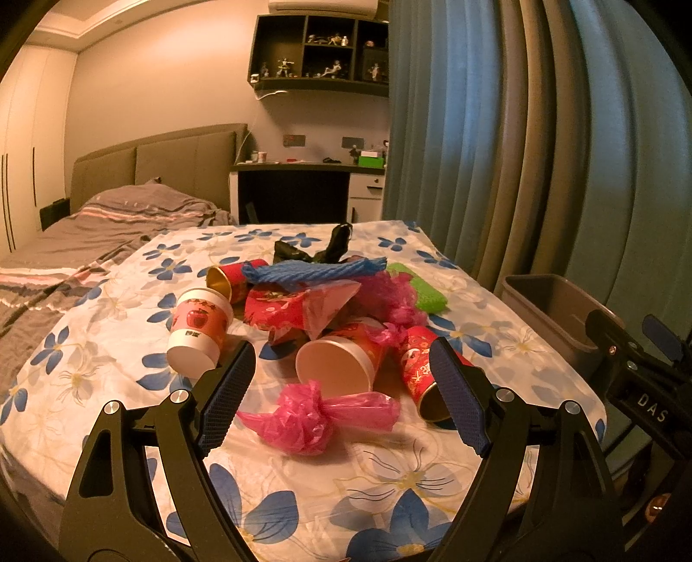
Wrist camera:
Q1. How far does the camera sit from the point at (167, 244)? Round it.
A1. 23 inches

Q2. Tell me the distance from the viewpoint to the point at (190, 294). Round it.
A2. 10 inches

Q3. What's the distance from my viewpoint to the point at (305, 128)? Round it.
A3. 72 inches

